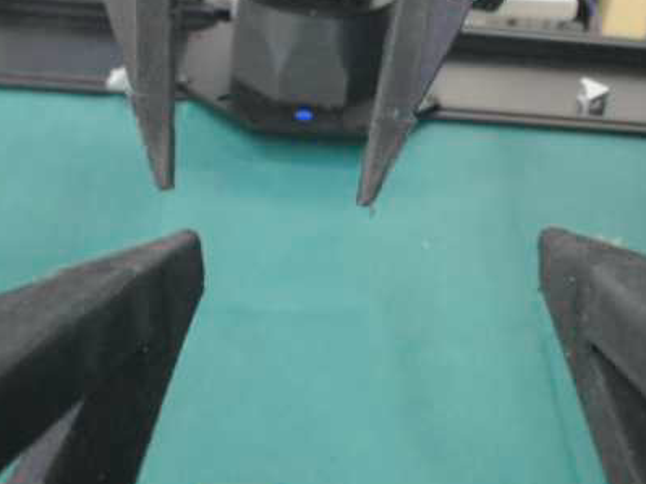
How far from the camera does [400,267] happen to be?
2.111 feet

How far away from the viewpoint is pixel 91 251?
619 mm

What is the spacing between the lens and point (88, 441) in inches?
5.02

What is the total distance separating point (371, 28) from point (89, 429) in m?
0.639

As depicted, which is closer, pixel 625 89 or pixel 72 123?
pixel 72 123

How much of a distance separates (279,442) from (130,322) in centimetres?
40.0

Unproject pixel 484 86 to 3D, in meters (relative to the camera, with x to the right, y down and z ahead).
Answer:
(0.128, -0.123, 0.822)

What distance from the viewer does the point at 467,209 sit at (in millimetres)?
700

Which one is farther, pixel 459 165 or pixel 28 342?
pixel 459 165

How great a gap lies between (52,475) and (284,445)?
0.397 metres

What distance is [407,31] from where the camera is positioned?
0.900 feet

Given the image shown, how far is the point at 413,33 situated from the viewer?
0.275 m

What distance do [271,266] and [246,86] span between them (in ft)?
0.618

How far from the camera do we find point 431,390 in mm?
559

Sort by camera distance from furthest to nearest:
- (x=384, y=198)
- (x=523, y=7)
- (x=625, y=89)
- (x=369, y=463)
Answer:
1. (x=523, y=7)
2. (x=625, y=89)
3. (x=384, y=198)
4. (x=369, y=463)

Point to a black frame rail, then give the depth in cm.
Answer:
(606,101), 81.8 cm

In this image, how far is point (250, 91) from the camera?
762 millimetres

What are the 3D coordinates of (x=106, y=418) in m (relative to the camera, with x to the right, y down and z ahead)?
(-0.026, 0.021, 0.130)
